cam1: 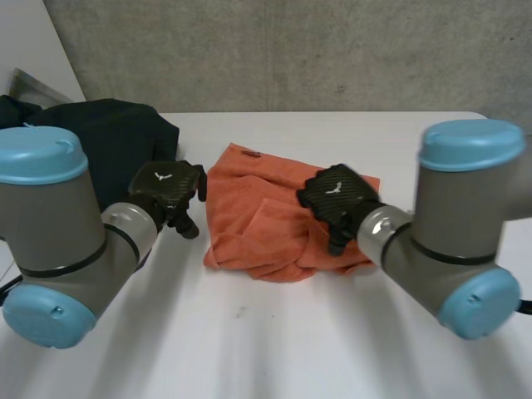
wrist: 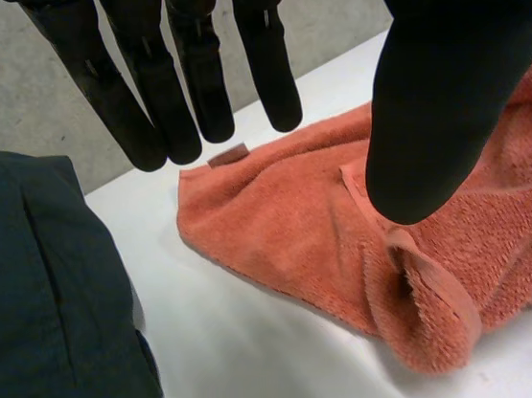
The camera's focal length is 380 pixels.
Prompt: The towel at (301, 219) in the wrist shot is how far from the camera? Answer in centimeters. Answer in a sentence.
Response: I'd say 31.3 cm.

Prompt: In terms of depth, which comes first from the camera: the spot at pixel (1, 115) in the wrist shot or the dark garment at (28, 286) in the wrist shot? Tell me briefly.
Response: the dark garment at (28, 286) in the wrist shot

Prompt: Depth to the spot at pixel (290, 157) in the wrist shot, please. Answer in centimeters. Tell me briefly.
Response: Around 37.6 cm.

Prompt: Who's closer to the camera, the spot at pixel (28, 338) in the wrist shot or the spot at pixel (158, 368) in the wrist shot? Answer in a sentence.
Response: The spot at pixel (28, 338) in the wrist shot is closest.

